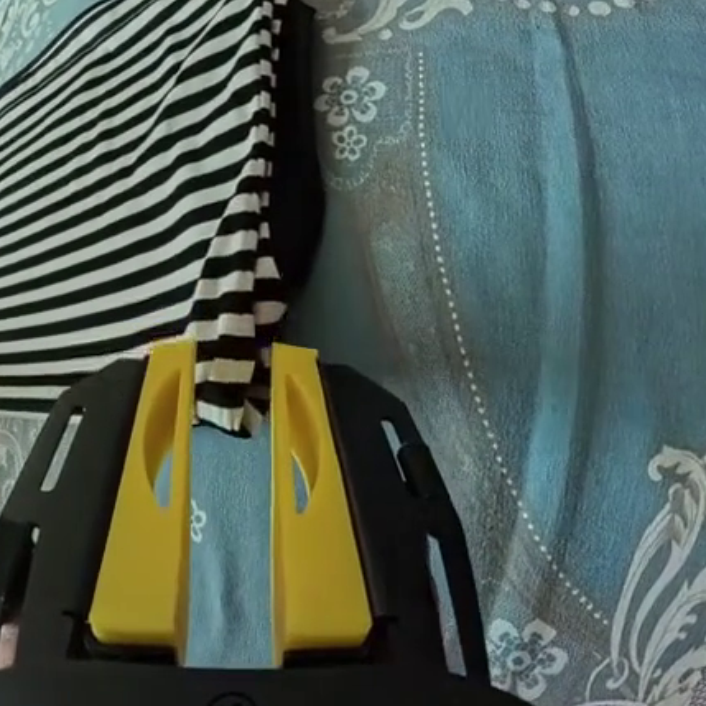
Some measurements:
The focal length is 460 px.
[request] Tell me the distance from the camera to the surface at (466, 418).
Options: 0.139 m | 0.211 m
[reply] 0.211 m
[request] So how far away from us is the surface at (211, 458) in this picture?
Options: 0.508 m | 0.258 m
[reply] 0.258 m
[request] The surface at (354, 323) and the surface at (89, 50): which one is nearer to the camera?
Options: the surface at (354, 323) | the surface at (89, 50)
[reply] the surface at (354, 323)
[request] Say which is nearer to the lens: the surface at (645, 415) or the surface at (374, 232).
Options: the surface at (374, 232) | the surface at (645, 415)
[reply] the surface at (645, 415)
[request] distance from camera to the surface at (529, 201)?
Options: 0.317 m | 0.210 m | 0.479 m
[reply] 0.210 m
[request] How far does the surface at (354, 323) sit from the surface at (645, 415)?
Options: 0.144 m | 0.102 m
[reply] 0.144 m
